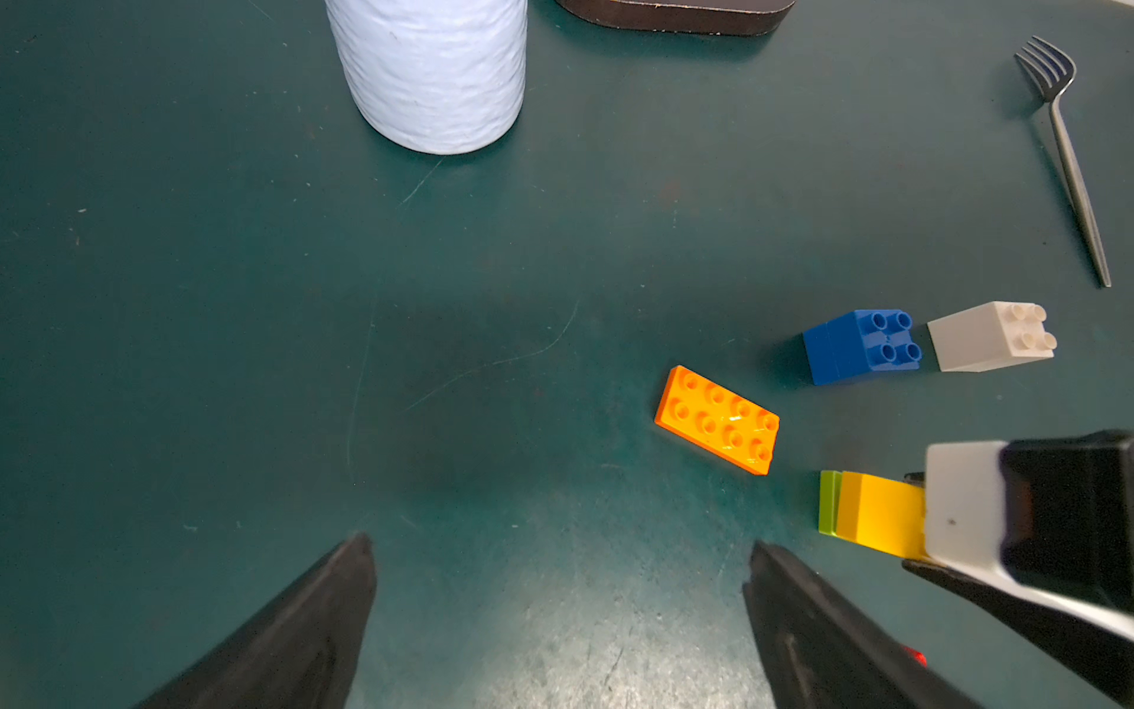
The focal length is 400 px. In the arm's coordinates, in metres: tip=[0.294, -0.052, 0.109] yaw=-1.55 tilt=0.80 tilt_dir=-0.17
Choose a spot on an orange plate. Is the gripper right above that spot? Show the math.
Orange plate: at (703, 412)
Going straight down, the gripper lands at: (524, 525)
Gap right in the image ≈ 0.092 m
Gap up in the image ≈ 0.050 m
Image right, in the arm's axes = (cos(yaw), sin(yaw)) = (cos(-1.55), sin(-1.55)) = (0.021, -1.000)
Image up, in the arm's axes = (-sin(yaw), cos(yaw)) = (1.000, 0.021)
Move = gap right × image right + gap up × image up = 0.092 × (0.021, -1.000) + 0.050 × (1.000, 0.021) = (0.052, -0.091) m
New position = tip + move = (0.294, -0.052) + (0.052, -0.091) = (0.346, -0.143) m
Length of the move = √(0.052² + (-0.091)²) = 0.105 m
Lined up (within 0.02 m)? 0.105 ≥ 0.02, so no
